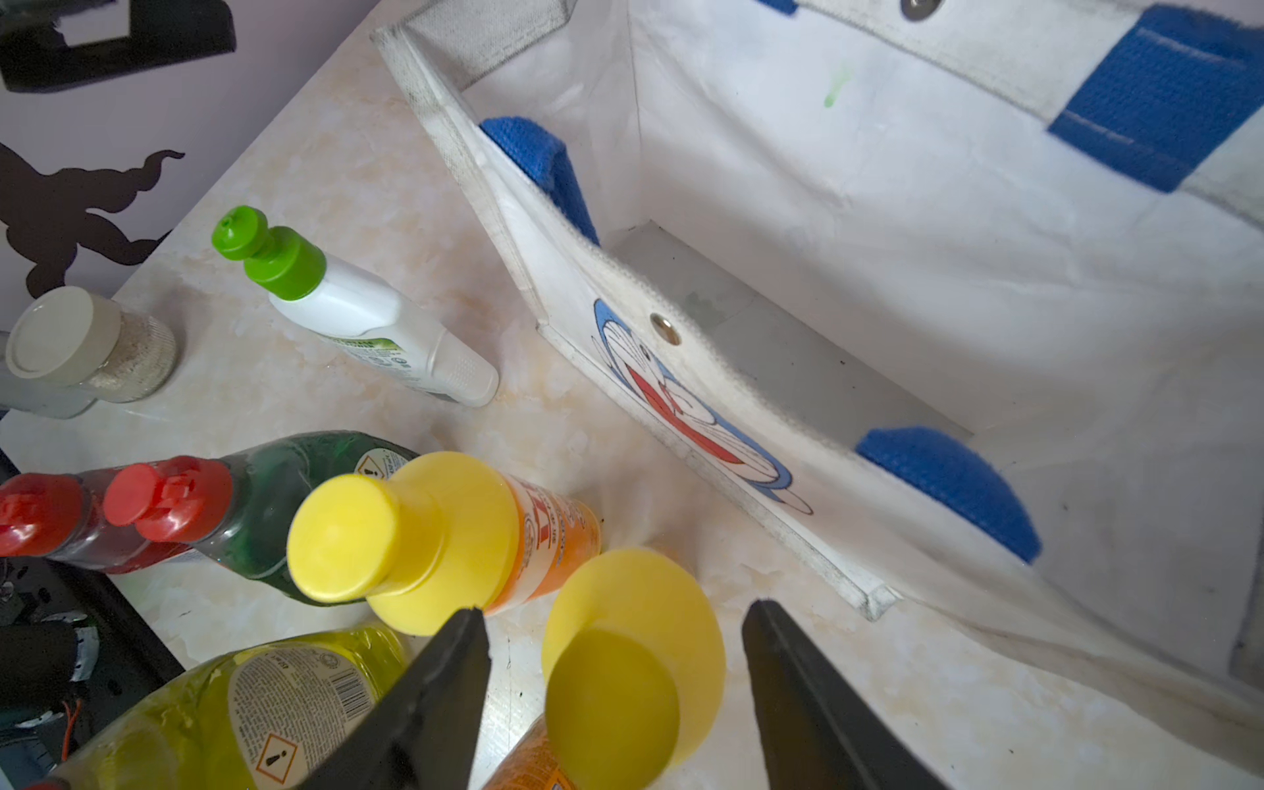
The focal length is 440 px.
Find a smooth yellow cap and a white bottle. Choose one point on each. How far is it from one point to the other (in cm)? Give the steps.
Smooth yellow cap: pixel (612, 706), depth ≈ 8.8 cm
White bottle: pixel (326, 294), depth ≈ 23.0 cm
Gap in the image plane ≈ 18.1 cm
Depth gap = 23.0 - 8.8 = 14.2 cm
Total distance = √(gap in the image plane² + depth gap²) = √(18.1² + 14.2²) = 23.0 cm
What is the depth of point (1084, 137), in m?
0.149
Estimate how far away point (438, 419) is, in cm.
37.7
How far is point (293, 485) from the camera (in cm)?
20.4
